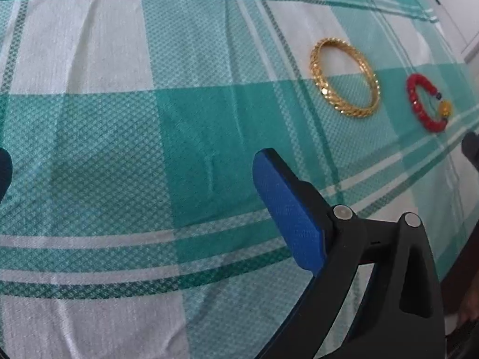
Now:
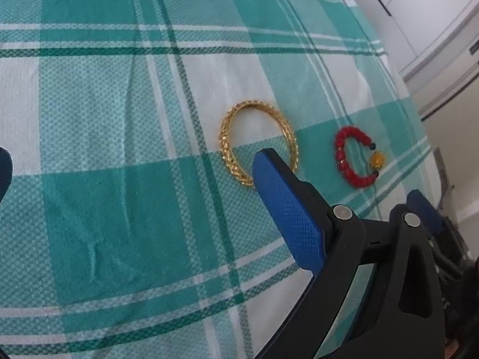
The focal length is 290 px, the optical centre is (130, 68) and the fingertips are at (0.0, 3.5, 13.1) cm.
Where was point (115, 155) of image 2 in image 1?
[222, 74]
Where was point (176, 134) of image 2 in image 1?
[274, 60]
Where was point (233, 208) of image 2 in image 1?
[331, 130]
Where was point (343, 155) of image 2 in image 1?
[416, 97]
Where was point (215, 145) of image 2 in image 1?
[308, 74]
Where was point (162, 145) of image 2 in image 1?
[263, 68]
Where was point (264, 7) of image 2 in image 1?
out of view
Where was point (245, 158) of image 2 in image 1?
[335, 86]
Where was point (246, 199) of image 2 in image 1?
[341, 123]
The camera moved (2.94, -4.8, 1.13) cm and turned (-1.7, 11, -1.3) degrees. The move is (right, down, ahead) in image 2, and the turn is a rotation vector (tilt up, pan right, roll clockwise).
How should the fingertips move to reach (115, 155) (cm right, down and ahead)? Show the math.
Same point in image 1: (222, 74)
Lens distortion: small
With the camera's turn undone = (222, 74) rotated by (1.7, -11, 1.3) degrees = (163, 67)
Shift in y = 67 - 155 = -88 px
Pixels from centre = 67 - 68 = -1 px
Depth = (focal length * move down - pixels from centre * move ahead) / shift = (290 * (-4.8) - (-1) * 1.13) / (-88) = (-1392 - (-1.13)) / (-88) = -1390.87 / (-88) = 15.8 cm
Right of the camera ≈ -0.9 cm
Down from the camera ≈ 4.9 cm
From the fingertips = (right, down, depth) - fingertips = (-0.9, 4.9, 15.8) - (0.0, 3.5, 13.1) = (-0.9, 1.4, 2.7) cm
Would the fingertips close on that exact spot? no
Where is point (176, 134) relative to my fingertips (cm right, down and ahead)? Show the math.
Same point in image 1: (274, 60)
Lens distortion: noticeable, but triangulation still works here
With the camera's turn undone = (274, 60) rotated by (1.7, -11, 1.3) degrees = (210, 55)
Shift in y = 55 - 134 = -79 px
Pixels from centre = 55 - 68 = -13 px
Depth = (focal length * move down - pixels from centre * move ahead) / shift = (290 * (-4.8) - (-13) * 1.13) / (-79) = (-1392 - (-14.69)) / (-79) = -1377.31 / (-79) = 17.4 cm
Right of the camera ≈ 2.9 cm
Down from the camera ≈ 4.1 cm
From the fingertips = (right, down, depth) - fingertips = (2.9, 4.1, 17.4) - (0.0, 3.5, 13.1) = (2.9, 0.6, 4.3) cm
Would the fingertips close on that exact spot? no
